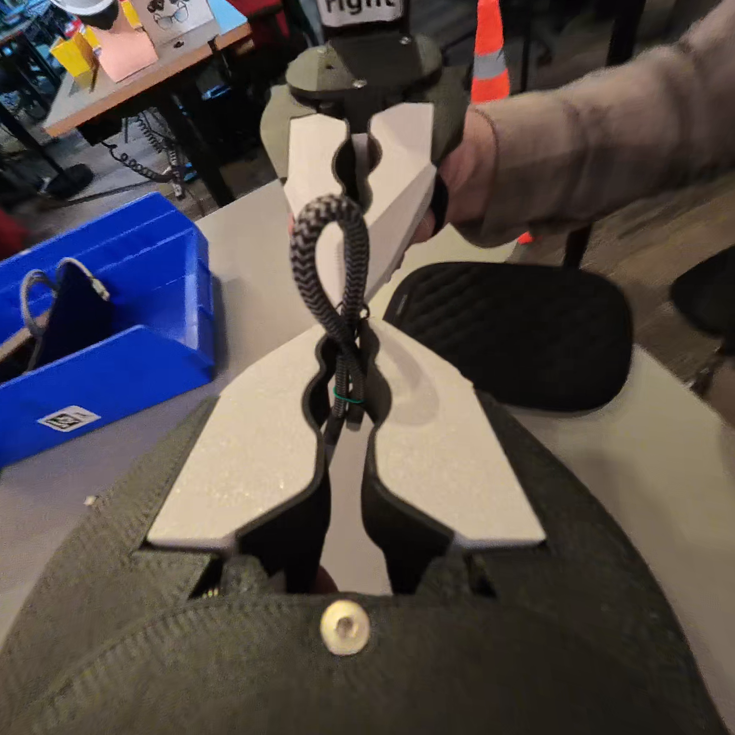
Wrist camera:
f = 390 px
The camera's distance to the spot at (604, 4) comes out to 210.0 centimeters.
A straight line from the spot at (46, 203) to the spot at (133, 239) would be 360.5 centimeters long.
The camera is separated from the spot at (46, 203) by 294.9 centimeters.
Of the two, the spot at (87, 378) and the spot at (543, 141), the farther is the spot at (87, 378).
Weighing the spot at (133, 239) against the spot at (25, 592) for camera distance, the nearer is the spot at (25, 592).
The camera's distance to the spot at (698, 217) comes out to 133.0 centimeters.
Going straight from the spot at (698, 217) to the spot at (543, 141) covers 147.0 centimeters.
